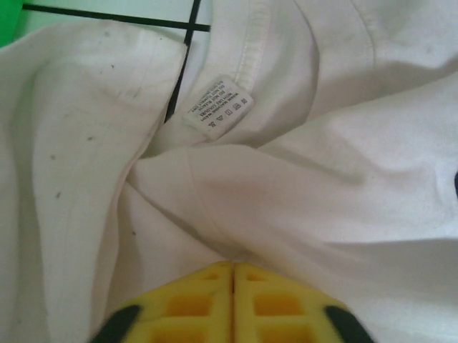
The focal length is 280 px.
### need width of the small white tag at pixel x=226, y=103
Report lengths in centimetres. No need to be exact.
3 centimetres

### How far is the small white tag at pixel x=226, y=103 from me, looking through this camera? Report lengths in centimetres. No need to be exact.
14 centimetres

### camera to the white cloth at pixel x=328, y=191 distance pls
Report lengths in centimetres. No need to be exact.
11 centimetres

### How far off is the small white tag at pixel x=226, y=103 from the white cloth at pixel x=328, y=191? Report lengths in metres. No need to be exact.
0.06 metres

